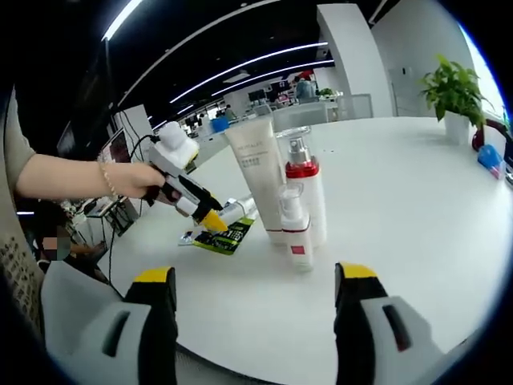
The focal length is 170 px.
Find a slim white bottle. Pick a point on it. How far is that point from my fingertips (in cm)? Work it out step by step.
Where the fingertips would meet: at (268, 261), depth ≈ 12.8 cm
Slim white bottle: at (296, 228), depth ≈ 15.9 cm
Ahead = object depth - fingertip depth = 15.9 - 12.8 = 3.1 cm
Right of the fingertips ≈ 3.0 cm
Down from the fingertips ≈ -1.9 cm
Straight-line distance = √(ahead² + right² + down²) = √(3.1² + 3.0² + (-1.9)²) = 4.7 cm
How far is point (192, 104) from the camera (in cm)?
477.9
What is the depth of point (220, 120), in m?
2.74
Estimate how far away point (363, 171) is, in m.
0.35
